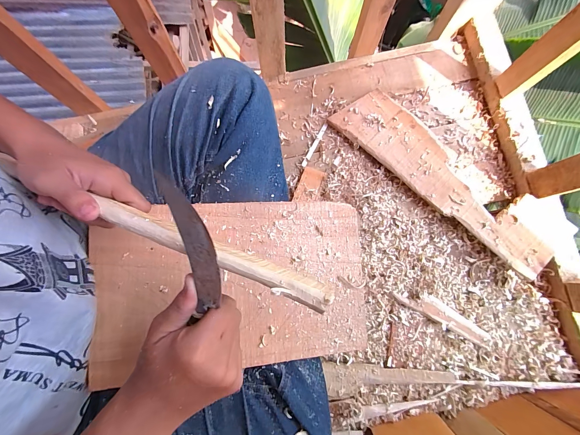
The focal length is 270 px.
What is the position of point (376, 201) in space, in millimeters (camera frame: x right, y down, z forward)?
(171, -32, 536)

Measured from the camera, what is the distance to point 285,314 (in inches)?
13.42

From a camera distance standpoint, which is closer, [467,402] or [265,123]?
[265,123]

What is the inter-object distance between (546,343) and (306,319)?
46.7cm

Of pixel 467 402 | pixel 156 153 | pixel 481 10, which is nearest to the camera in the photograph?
pixel 156 153

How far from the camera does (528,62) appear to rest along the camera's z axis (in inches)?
18.33

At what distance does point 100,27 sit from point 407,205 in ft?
6.65

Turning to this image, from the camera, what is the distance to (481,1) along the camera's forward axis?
0.53 metres

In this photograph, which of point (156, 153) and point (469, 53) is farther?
point (469, 53)

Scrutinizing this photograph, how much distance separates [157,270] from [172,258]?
0.066 ft

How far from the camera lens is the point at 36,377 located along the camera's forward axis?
0.849ft

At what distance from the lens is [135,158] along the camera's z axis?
0.34 m

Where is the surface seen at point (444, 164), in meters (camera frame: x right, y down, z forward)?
(0.294, -0.101, 0.517)

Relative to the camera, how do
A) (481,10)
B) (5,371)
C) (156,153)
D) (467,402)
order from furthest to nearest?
(481,10)
(467,402)
(156,153)
(5,371)

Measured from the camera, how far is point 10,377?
0.796 feet

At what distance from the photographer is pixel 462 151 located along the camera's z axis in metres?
0.55

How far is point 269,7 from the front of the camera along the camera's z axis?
1.439 ft

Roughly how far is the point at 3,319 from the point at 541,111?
158.2 centimetres

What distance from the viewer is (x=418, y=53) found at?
0.60 metres

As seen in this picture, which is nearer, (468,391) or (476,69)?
(468,391)

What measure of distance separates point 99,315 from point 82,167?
0.548 ft

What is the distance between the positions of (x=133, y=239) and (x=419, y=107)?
1.918ft

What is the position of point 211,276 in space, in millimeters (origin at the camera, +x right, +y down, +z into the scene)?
(-55, 41, 190)
